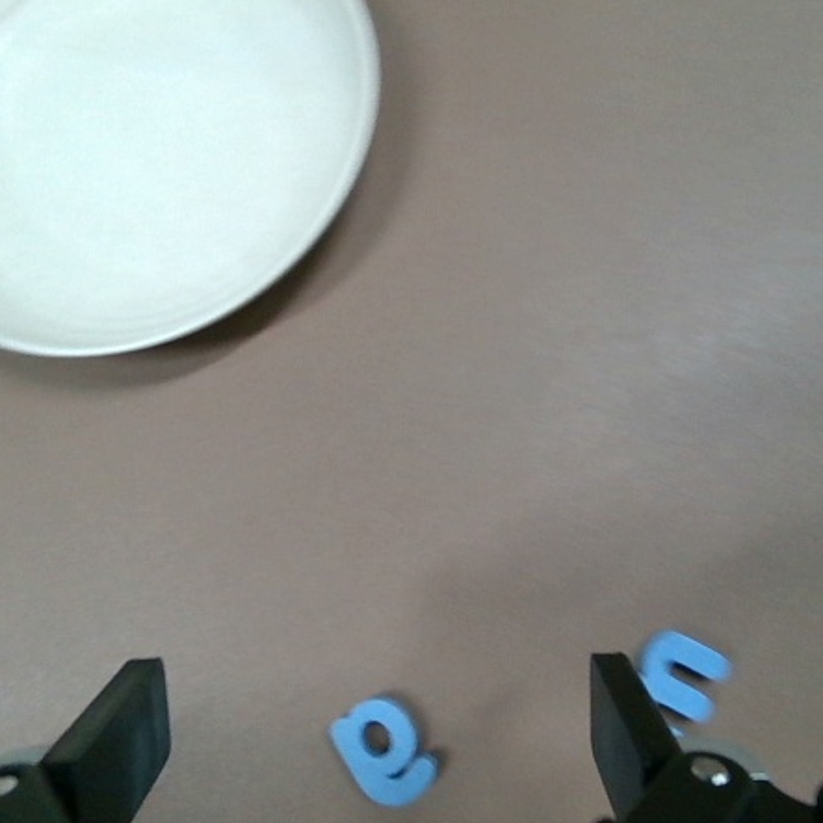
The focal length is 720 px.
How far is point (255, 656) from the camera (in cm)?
24.8
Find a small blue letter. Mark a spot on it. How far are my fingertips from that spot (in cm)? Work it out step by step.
Where the fingertips would meet: at (380, 666), depth ≈ 16.4 cm
Small blue letter: at (396, 773), depth ≈ 23.2 cm
Ahead = object depth - fingertip depth = 23.2 - 16.4 = 6.8 cm
Right of the fingertips ≈ 0.1 cm
Down from the fingertips ≈ 6.0 cm
Total distance = sqrt(ahead^2 + right^2 + down^2) = sqrt(6.8^2 + 0.1^2 + 6.0^2) = 9.1 cm
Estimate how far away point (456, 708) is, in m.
0.238
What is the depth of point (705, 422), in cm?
25.0
